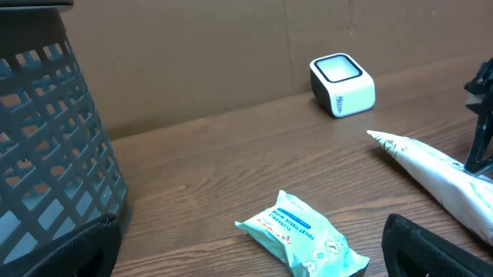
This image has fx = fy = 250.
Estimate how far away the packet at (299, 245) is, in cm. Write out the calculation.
Actual size ≈ 6.1 cm
Endpoints: (285, 262), (324, 217)
Size in the image = sqrt((324 - 285)^2 + (262 - 217)^2) = 60 px
Distance from the camera = focal length * actual size / size in the image = 250 * 6.1 / 60 = 25.4 cm
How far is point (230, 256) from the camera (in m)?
0.274
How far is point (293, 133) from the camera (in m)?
0.468
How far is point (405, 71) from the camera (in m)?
0.604
